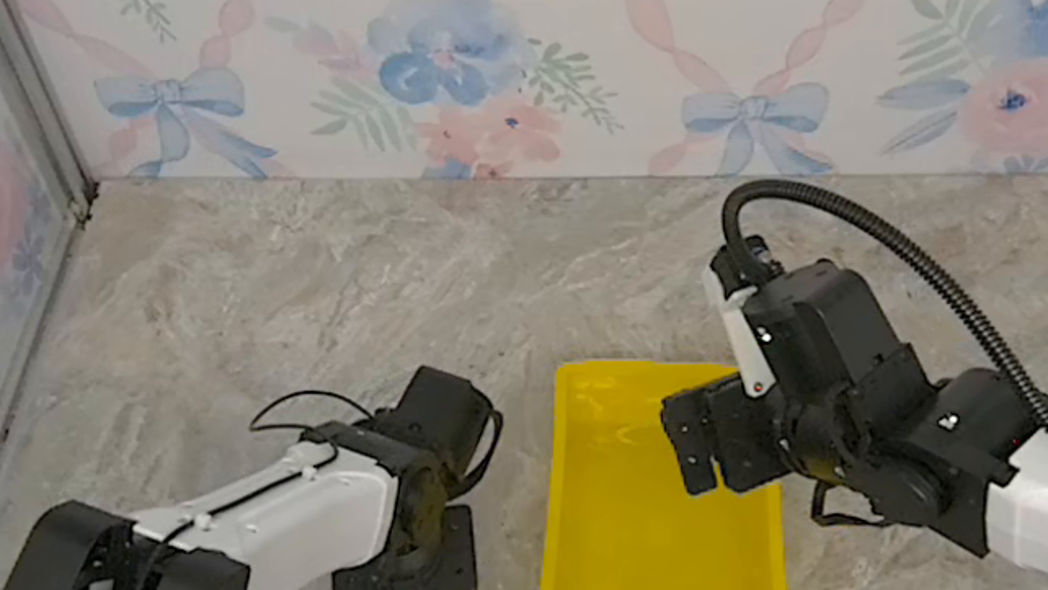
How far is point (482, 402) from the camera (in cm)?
82.1
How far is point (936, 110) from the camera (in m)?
1.193
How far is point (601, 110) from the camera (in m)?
1.195
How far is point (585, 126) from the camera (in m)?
1.210
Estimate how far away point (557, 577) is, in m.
0.886
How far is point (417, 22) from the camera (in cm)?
111.4
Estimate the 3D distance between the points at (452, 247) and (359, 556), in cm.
54.6
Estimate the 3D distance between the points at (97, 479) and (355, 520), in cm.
46.6
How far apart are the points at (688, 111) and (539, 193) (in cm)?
16.9
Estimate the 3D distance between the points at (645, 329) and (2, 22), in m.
0.632
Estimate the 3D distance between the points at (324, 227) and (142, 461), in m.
0.294
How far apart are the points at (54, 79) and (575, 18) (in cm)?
50.0
